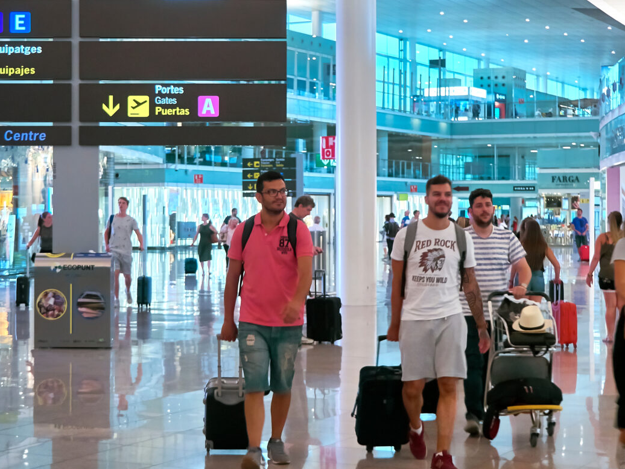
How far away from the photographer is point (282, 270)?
246 inches

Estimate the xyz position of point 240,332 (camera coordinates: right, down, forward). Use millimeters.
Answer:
(-419, 570, 6196)

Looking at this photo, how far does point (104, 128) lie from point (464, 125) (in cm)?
6030

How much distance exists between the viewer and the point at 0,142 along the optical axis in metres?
12.2

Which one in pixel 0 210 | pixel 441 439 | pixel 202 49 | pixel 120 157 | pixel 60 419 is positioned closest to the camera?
pixel 441 439

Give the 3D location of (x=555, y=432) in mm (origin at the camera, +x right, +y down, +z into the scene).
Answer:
(1665, 1354, 7426)

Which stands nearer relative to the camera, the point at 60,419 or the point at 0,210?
the point at 60,419

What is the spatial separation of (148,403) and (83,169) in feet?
15.4

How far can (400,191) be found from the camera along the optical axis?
2558 inches

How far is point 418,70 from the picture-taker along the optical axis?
66.7 meters

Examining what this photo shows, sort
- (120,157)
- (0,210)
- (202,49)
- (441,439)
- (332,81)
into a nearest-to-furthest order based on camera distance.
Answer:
(441,439), (202,49), (0,210), (120,157), (332,81)

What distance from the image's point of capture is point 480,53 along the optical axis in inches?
2600

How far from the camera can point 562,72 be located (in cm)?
7451

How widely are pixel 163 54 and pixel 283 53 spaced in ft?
4.57

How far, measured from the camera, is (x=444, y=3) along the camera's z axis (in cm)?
4524

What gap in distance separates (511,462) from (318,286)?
13.9 meters

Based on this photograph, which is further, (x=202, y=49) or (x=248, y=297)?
(x=202, y=49)

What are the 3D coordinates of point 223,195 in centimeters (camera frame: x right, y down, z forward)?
(-443, -195, 5295)

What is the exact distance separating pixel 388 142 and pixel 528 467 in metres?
60.3

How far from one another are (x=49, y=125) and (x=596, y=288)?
1445 centimetres

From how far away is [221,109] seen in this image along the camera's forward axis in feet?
40.4

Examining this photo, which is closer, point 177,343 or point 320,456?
point 320,456

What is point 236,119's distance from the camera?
12.4 m
